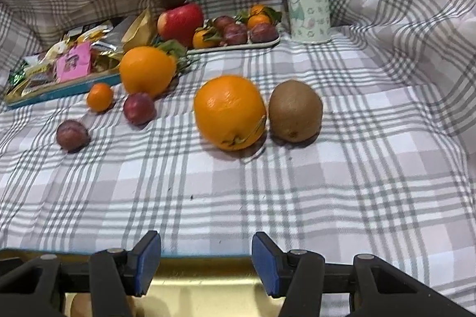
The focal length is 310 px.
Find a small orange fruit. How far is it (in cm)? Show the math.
Location: (100, 95)
Endpoints: (93, 110), (108, 84)
Size in pixels = √((108 - 93)² + (110 - 84)²) = 30 px
Real size ≈ 4.0 cm
Distance = focal length × real size / size in pixels = 310 × 4.0 / 30 = 41.3 cm
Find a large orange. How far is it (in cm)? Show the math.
Location: (228, 106)
Endpoints: (196, 124), (263, 101)
Size in pixels = √((263 - 196)² + (124 - 101)²) = 71 px
Real size ≈ 6.5 cm
Distance = focal length × real size / size in pixels = 310 × 6.5 / 71 = 28.4 cm
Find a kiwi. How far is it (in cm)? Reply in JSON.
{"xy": [294, 106], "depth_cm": 26.2}
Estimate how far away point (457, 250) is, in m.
0.176
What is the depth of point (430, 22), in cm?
22.2
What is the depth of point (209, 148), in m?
0.305
